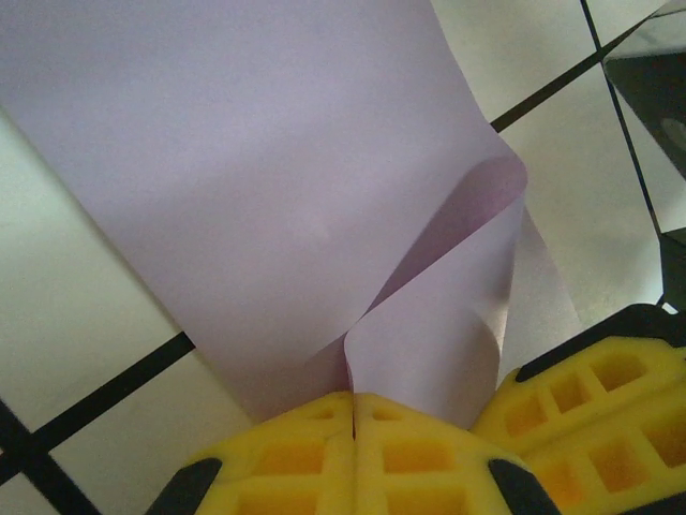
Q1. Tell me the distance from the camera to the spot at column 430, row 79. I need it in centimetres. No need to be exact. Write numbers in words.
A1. Eleven centimetres

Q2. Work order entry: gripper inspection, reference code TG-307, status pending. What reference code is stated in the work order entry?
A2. TG-307

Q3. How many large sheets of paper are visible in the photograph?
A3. One

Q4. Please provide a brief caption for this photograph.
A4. Yellow gripper fingers pinching lavender paper

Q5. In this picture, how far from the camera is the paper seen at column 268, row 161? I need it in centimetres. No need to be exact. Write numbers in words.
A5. Nine centimetres

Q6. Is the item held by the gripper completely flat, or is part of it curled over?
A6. Part of it is curled over

